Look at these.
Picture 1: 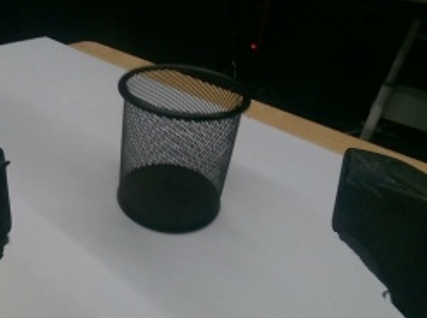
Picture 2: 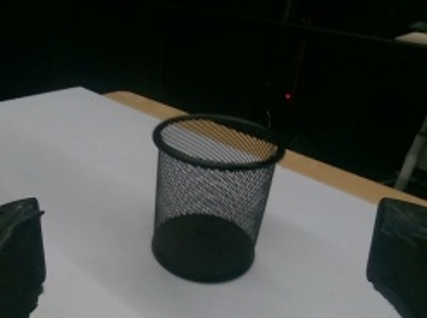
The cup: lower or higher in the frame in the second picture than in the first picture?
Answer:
lower
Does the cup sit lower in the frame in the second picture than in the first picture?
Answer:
yes
